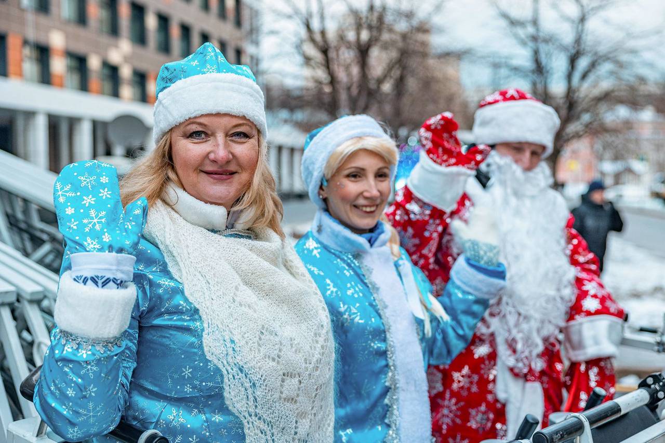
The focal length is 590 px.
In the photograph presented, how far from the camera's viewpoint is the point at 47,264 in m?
3.89

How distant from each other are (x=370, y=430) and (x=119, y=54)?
22.3 meters

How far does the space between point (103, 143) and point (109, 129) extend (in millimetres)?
11405

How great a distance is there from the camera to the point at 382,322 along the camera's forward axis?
192 centimetres

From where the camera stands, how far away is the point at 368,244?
6.61 feet

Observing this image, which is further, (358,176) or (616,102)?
(616,102)

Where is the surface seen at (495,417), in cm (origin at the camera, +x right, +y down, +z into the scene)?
(69, 82, 249)

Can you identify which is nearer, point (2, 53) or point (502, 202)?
point (502, 202)

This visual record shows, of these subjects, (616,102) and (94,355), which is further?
(616,102)

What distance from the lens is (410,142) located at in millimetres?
13672

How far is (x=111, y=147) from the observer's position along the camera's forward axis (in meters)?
22.1

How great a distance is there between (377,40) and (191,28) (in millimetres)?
19593

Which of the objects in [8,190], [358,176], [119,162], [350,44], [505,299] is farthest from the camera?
[119,162]

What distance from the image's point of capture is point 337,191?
2.02 metres

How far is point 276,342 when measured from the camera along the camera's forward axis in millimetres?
1412

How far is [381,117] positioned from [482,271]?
28.2ft

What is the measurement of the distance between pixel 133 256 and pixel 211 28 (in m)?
28.5

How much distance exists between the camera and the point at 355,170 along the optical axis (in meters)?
2.02

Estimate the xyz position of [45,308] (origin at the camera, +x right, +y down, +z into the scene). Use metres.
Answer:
(-1.16, 0.35, 2.40)

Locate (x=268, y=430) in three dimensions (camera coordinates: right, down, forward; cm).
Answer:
(-15, 50, 141)

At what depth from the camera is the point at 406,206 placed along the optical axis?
8.34 feet

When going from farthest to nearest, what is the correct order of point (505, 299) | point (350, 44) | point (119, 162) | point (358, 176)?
1. point (119, 162)
2. point (350, 44)
3. point (505, 299)
4. point (358, 176)

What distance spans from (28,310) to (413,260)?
1.49 m
